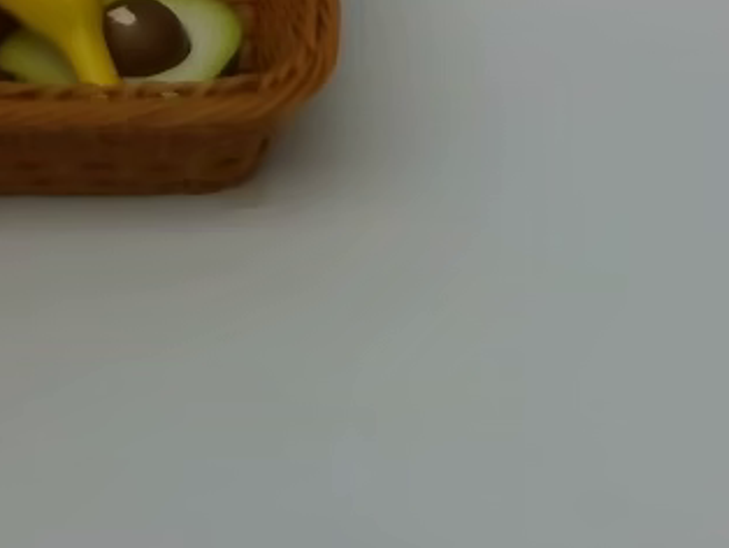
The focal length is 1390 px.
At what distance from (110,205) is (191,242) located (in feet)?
0.131

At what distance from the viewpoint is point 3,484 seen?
454 mm

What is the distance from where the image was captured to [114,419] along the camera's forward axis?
0.474 meters

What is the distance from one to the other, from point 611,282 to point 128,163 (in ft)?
0.608

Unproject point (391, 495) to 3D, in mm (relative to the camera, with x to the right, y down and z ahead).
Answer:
(9, 72, 450)

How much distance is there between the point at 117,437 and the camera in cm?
46.8

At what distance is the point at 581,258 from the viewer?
529 millimetres

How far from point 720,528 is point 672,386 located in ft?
0.194

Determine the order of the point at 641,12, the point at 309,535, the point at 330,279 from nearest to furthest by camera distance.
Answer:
the point at 309,535
the point at 330,279
the point at 641,12

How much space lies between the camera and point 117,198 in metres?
0.553

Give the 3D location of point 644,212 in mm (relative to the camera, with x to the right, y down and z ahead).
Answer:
(108, -24, 547)

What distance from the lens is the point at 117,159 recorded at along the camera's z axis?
0.522 metres

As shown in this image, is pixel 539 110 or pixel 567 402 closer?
pixel 567 402

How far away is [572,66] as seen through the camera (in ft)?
2.014

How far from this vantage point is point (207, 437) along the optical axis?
0.467 metres

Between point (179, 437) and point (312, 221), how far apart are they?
4.52 inches

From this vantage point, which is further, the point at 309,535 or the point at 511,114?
the point at 511,114

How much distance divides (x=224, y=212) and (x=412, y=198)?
0.074m

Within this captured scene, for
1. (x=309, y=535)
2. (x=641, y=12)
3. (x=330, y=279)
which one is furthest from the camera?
(x=641, y=12)

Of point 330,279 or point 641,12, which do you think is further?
point 641,12

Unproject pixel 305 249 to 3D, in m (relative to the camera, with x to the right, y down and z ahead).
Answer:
(-0.023, -0.009, 0.533)

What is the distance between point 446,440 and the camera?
46.7cm

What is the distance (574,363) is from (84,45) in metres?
0.208
